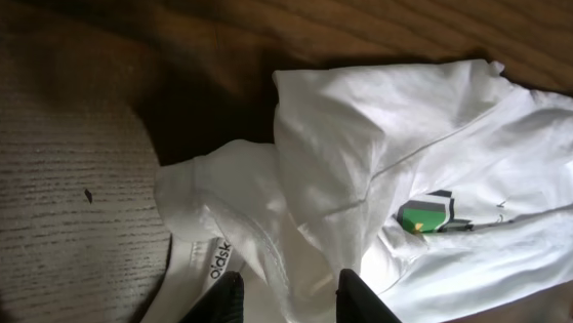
Prompt: Say the depth of the spot at pixel <27, 51>. [millimetres] Roughly is fine. Say it as you would aloud.
Response: One hundred thirty-two millimetres

Prompt: depth from camera for the spot at pixel <194, 255>
[millimetres] Roughly is fine. Say it as you would aloud.
Response: One hundred ninety-one millimetres

Prompt: Range to the spot at pixel <54, 249> in millimetres? Roughly is fine. Say it as you would aloud.
Response: One hundred fifty-six millimetres

